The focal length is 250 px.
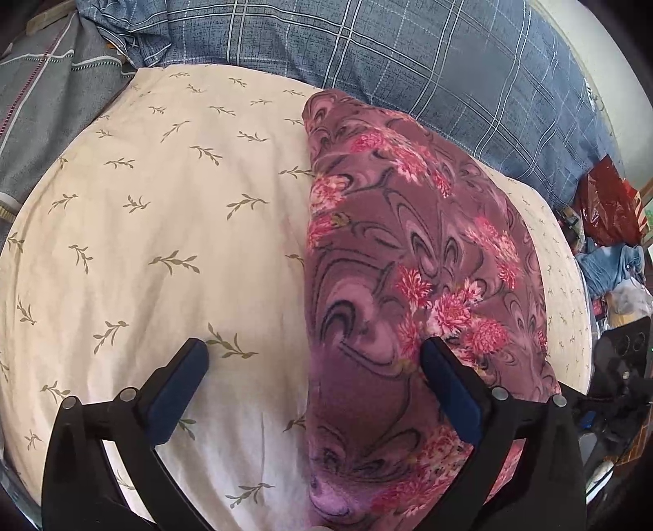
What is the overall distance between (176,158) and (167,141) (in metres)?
0.023

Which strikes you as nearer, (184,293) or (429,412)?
(429,412)

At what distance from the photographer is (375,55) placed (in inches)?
9.64

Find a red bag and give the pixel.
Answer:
(608, 200)

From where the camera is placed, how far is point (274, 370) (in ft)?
0.351

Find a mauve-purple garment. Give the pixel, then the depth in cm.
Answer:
[408, 294], 8.7 cm

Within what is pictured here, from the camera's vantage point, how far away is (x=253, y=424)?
0.308 feet

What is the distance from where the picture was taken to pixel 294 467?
0.296 feet

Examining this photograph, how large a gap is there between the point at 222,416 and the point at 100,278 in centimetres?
8.9

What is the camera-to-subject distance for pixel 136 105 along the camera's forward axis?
151 mm

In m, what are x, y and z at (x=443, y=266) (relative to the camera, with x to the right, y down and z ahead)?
(0.055, -0.001, 0.100)

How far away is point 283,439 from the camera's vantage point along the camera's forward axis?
0.095 meters

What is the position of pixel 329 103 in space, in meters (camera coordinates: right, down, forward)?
(0.009, -0.112, 0.145)

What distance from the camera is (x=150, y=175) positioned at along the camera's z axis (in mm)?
125

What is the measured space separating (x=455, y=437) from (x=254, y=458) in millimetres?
86

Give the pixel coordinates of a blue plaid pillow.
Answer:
(388, 53)

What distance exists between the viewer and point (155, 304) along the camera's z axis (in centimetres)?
9.9

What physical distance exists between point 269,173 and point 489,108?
418 mm

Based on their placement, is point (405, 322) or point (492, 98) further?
point (492, 98)

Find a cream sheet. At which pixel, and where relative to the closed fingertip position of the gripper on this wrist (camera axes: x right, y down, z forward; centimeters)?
(163, 253), offset (-7.7, -4.2, -2.0)

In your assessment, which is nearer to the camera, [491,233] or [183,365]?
[183,365]
